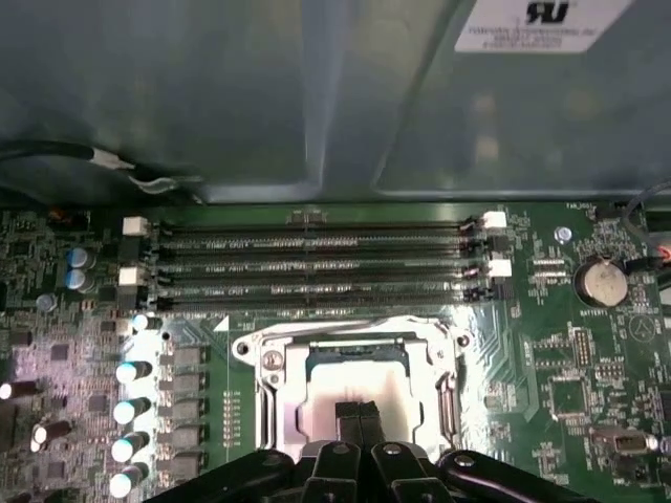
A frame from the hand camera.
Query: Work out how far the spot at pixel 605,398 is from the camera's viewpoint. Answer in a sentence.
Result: Its depth is about 180 millimetres.
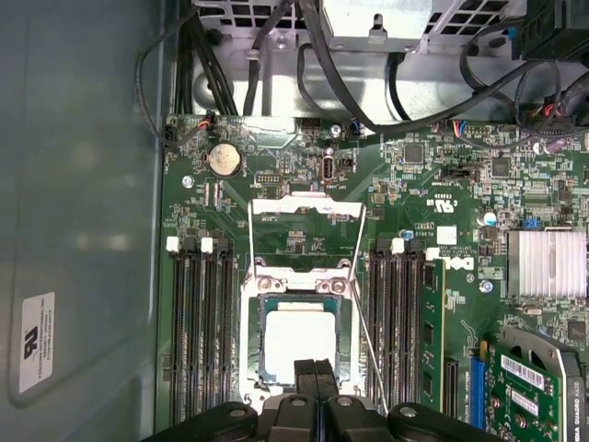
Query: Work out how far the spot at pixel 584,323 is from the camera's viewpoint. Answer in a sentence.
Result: Its depth is about 235 millimetres.
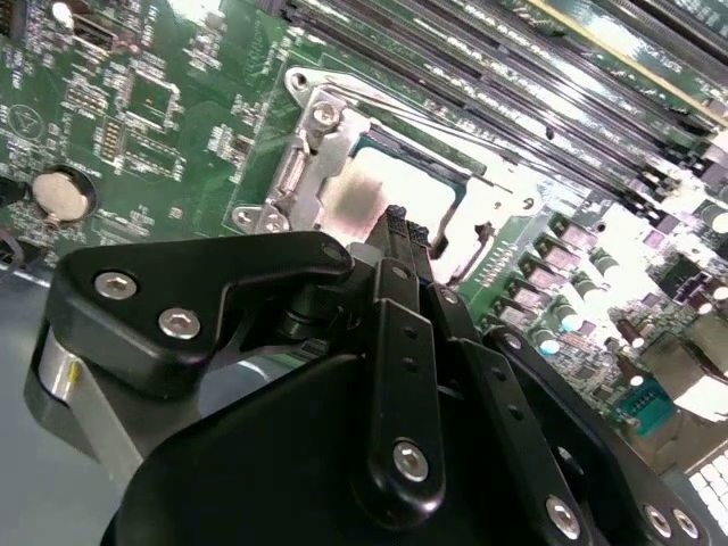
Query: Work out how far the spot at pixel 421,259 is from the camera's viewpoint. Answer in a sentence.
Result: Its depth is about 139 millimetres.
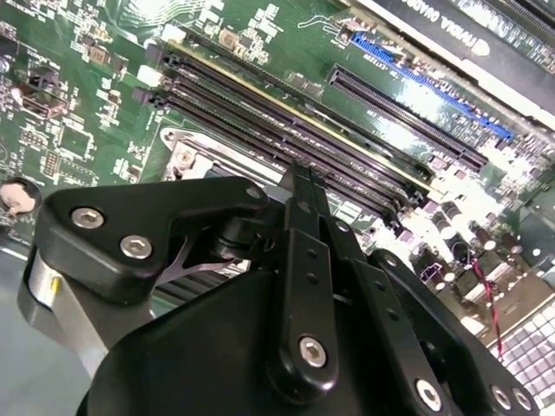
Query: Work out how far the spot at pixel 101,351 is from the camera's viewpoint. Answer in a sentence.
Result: Its depth is about 63 millimetres.
